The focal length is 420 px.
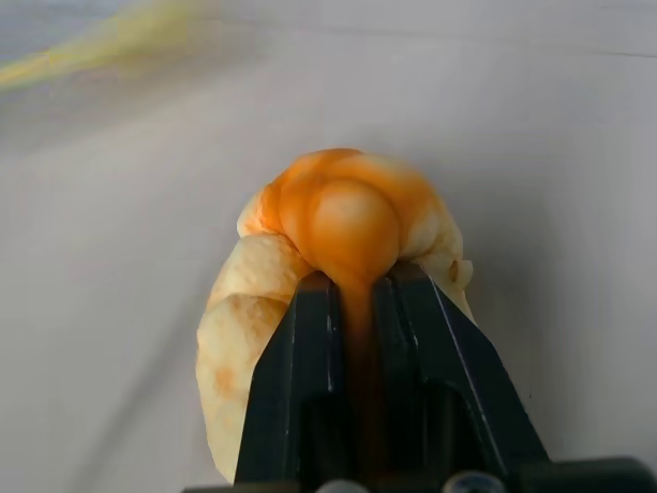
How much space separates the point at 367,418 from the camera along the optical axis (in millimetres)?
67

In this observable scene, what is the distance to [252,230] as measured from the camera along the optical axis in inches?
4.15

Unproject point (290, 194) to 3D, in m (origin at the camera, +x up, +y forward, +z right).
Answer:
(0.012, 0.095, -0.008)

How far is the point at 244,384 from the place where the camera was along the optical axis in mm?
81

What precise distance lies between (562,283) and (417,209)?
0.062 m

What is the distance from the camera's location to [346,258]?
80 millimetres

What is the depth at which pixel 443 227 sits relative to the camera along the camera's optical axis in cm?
9.7

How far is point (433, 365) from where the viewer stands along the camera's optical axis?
0.203 feet

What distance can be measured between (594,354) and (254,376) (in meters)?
0.094

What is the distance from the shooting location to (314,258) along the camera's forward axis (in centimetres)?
8.6

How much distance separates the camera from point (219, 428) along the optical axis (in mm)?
87

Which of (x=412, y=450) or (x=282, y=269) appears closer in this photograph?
(x=412, y=450)

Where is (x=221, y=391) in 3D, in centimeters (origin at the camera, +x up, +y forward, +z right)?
(-3.0, 8.7, -2.2)

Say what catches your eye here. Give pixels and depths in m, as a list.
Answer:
- orange snack (340,275): 0.081 m

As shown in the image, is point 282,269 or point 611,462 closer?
point 611,462

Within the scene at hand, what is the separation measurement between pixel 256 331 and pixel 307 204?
2.8 cm

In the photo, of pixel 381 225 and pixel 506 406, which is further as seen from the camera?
pixel 381 225

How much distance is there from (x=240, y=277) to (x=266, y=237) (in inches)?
0.42
